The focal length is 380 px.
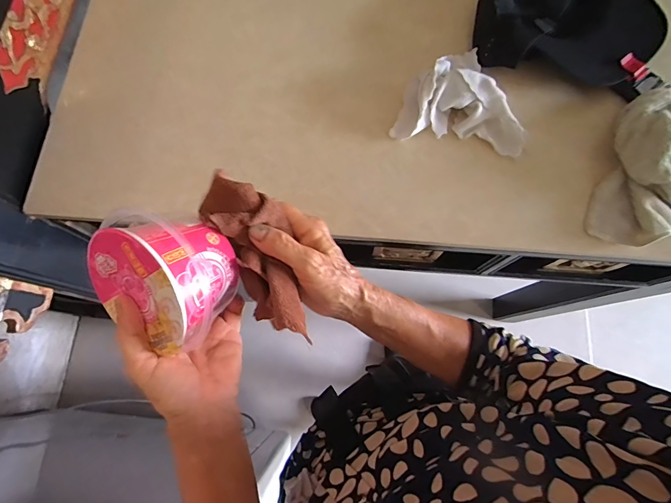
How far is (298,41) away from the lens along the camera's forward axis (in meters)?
0.51

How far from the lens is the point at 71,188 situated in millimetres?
464

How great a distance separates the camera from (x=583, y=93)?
1.554 feet

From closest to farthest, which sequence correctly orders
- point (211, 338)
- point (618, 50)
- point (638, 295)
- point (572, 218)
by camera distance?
point (211, 338) → point (572, 218) → point (618, 50) → point (638, 295)

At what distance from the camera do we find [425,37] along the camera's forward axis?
0.52 metres

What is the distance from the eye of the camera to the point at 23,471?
1.05 meters

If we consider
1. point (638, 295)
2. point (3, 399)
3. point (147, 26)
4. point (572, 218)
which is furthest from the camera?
point (3, 399)

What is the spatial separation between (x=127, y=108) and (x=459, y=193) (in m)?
0.45

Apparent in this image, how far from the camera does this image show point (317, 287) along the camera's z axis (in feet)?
1.00

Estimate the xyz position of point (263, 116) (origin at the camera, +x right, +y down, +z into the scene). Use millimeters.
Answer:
(-93, -174, 484)

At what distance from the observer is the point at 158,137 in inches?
18.85

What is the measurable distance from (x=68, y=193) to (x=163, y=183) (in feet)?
0.39

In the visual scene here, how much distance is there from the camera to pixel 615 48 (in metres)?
0.49

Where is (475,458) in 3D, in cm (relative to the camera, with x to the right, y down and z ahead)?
(9.4, 13.9, 25.6)

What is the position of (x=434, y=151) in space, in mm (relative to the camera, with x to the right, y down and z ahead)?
(121, -122, 467)

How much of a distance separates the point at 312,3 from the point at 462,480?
58.6 centimetres

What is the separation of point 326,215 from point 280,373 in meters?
0.96

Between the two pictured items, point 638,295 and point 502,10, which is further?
point 638,295

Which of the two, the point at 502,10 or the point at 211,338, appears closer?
the point at 211,338

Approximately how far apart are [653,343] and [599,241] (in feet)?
4.16

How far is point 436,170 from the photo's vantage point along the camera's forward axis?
0.47m

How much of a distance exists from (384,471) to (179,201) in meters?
0.36

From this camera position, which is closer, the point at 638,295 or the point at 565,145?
the point at 565,145
